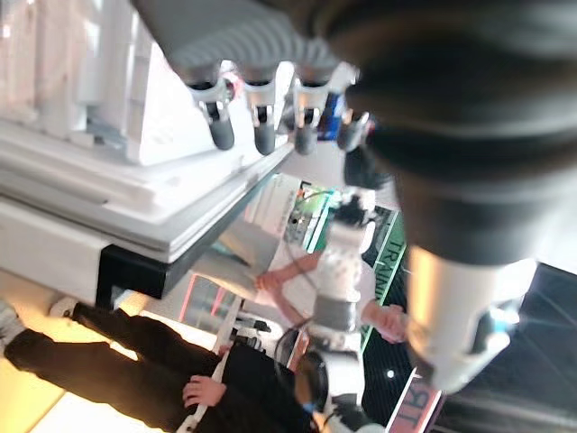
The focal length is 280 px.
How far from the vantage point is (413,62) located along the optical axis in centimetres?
5.0

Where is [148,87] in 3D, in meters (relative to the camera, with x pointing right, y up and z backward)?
(-0.104, 0.103, -0.202)

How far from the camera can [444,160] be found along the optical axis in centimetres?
5.8

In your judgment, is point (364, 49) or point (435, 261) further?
point (435, 261)

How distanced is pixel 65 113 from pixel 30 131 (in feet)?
0.115

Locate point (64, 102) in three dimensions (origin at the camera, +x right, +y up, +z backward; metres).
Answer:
(-0.170, 0.096, -0.208)

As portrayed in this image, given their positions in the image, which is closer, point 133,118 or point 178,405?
point 133,118

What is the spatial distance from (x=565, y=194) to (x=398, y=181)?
0.032m

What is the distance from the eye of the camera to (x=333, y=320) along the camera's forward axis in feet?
1.263

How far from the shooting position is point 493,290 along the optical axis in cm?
7.7

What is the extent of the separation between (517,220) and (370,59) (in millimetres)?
45

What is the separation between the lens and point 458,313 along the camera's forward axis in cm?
8.6

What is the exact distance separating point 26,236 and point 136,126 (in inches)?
3.97

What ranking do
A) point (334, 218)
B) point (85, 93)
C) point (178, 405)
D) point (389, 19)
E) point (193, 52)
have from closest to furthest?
point (389, 19) → point (193, 52) → point (85, 93) → point (334, 218) → point (178, 405)

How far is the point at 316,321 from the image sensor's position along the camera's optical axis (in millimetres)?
395

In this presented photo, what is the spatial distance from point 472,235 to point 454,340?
0.154ft

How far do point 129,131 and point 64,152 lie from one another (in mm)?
46

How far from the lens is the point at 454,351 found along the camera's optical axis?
0.321 ft

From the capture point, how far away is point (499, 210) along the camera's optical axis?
0.060m

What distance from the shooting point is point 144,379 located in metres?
0.971

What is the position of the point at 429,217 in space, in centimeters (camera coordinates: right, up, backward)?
(3.3, 0.4, -7.0)

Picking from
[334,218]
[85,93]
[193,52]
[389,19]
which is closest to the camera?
[389,19]

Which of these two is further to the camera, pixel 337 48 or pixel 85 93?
pixel 85 93
